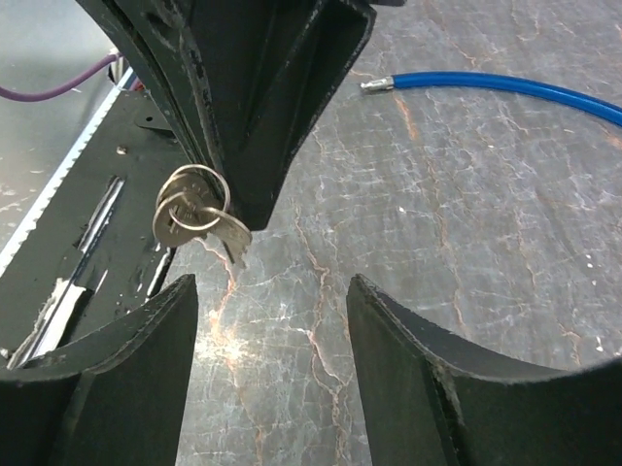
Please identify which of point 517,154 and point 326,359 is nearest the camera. Point 326,359.
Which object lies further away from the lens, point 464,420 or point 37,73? Point 37,73.
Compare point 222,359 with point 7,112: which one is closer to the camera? Point 222,359.
